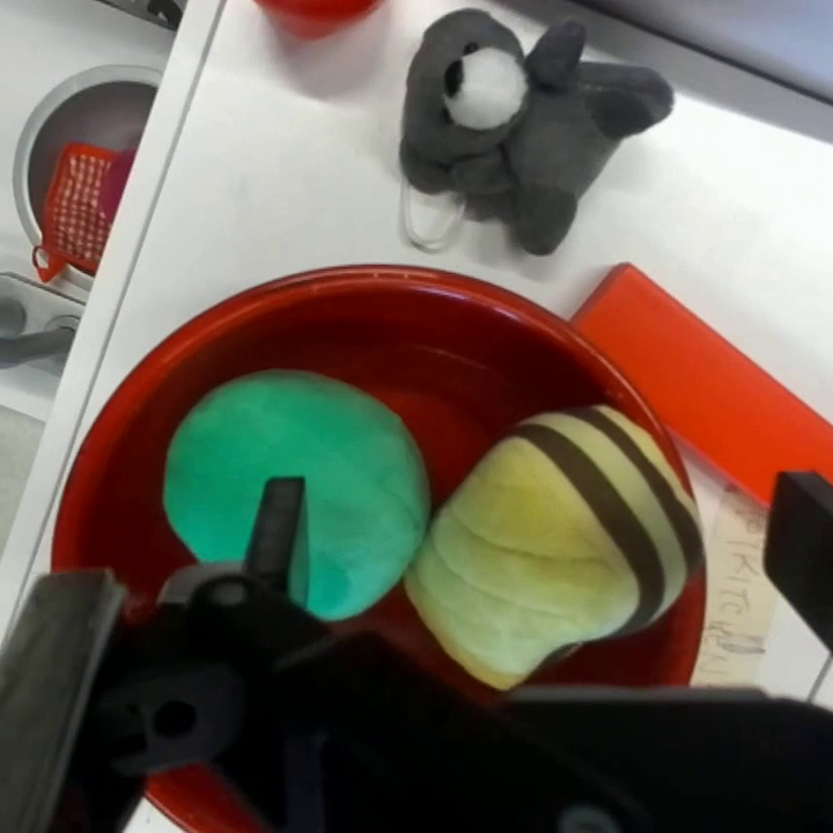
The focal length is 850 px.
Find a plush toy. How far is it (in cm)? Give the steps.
Position in the image: (515, 128)
Edge pixels: (413, 58), (603, 165)
Apparent span = sqrt((603 - 413)^2 + (165 - 58)^2) = 218 px
True span: about 5.5 cm
Distance = focal length * true span / apparent span = 850 * 5.5 / 218 = 21.4 cm
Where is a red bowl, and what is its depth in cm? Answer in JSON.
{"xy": [433, 339], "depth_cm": 22.8}
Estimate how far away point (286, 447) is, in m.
0.20
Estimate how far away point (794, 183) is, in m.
0.24
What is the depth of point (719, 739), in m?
0.09
